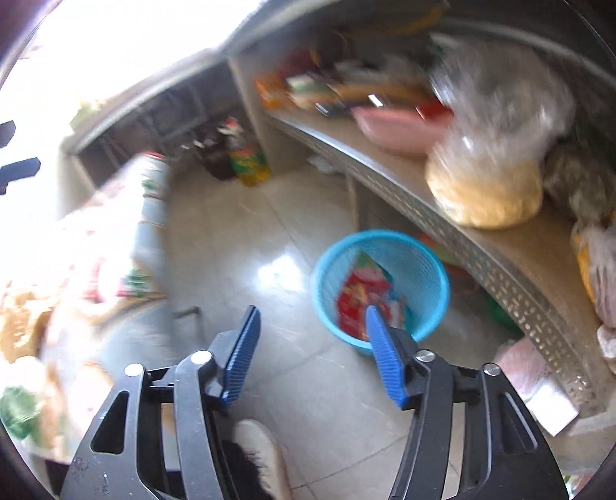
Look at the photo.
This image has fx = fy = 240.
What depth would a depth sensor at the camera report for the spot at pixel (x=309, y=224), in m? 0.878 meters
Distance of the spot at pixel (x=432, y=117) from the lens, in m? 0.303 meters
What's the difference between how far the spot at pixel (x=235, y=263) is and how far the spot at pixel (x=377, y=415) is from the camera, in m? 0.385 meters
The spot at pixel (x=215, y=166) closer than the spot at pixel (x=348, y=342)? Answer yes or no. No
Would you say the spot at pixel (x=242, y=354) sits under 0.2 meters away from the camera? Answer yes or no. Yes
